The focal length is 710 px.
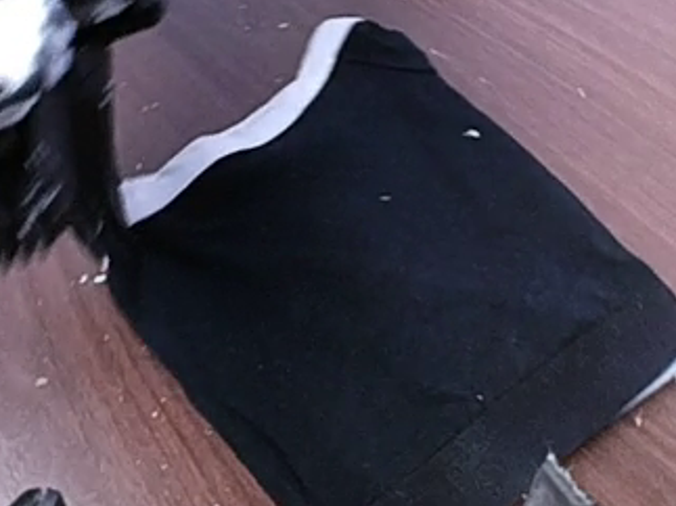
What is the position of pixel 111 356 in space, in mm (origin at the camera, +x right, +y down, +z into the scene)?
(-85, 41, 260)

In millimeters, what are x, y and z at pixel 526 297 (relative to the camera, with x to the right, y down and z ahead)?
(72, 18, 268)

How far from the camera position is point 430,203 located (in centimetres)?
29.9

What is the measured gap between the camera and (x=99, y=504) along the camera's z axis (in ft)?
0.731

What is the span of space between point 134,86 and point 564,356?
0.255m

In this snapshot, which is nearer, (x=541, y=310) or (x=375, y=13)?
(x=541, y=310)

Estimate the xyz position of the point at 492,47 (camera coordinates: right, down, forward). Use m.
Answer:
(0.087, -0.112, 0.376)

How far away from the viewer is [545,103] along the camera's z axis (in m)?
0.345

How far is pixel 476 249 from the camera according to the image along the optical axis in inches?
11.17

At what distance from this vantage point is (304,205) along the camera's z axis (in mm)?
301

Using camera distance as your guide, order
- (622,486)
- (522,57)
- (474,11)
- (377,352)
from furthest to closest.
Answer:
(474,11)
(522,57)
(377,352)
(622,486)

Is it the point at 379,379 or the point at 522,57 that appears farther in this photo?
the point at 522,57

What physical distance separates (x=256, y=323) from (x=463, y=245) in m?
0.088

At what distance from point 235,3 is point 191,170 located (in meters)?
0.145

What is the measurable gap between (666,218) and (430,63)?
0.462ft

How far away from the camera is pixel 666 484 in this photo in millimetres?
222

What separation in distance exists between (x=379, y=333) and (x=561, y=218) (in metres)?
0.095

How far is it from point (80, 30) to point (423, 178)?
0.533 feet

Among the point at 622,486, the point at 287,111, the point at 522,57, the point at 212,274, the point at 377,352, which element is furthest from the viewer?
the point at 522,57

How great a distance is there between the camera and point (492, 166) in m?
0.309

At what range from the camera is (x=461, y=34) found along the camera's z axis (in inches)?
15.10

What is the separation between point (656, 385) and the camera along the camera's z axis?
242 mm
